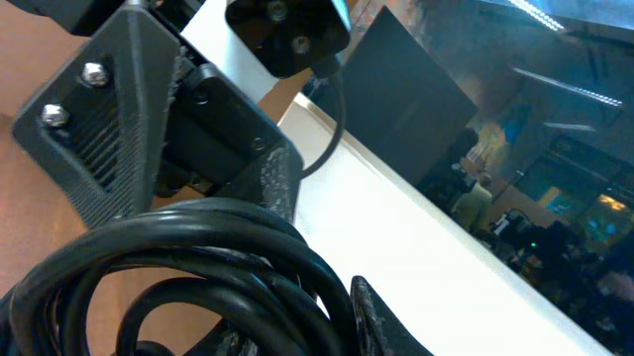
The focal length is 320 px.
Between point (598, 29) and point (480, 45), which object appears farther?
point (480, 45)

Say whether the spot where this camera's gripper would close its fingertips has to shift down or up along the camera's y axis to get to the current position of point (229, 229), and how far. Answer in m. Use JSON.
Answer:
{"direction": "up", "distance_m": 0.024}

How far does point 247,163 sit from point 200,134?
2.8cm

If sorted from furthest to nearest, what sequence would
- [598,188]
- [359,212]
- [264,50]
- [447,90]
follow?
[598,188] > [447,90] > [359,212] > [264,50]

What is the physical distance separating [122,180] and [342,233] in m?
0.73

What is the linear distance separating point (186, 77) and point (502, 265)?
1.958 ft

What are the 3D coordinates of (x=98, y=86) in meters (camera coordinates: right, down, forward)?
(-0.069, -0.029, 0.103)

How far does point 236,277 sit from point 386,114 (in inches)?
51.33

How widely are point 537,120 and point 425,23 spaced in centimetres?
175.7

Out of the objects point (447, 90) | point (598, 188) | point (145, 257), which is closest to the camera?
point (145, 257)

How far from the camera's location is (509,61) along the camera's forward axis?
336.1cm

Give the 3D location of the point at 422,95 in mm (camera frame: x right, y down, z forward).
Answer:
(454, -342, 1348)

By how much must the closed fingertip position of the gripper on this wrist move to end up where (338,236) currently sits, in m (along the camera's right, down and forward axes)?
(0.059, 0.115, 0.704)

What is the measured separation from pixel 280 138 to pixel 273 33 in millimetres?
51

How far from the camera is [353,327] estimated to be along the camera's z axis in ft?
0.24

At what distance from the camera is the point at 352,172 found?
82.7cm

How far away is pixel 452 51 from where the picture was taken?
12.225 feet

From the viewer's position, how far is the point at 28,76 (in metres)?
0.72

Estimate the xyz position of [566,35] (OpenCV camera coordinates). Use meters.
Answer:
(2.435, -1.371, 3.080)

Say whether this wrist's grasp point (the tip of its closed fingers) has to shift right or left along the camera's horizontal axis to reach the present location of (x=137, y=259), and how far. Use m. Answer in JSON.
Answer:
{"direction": "left", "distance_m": 0.038}

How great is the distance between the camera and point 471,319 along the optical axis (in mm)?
543

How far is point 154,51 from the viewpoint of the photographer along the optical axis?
0.10m

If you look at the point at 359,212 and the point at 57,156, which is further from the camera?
the point at 359,212

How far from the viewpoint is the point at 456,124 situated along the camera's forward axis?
5.084 feet

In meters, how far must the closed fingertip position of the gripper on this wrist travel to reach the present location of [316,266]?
0.03

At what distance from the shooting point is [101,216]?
0.09m

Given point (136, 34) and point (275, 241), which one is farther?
point (136, 34)
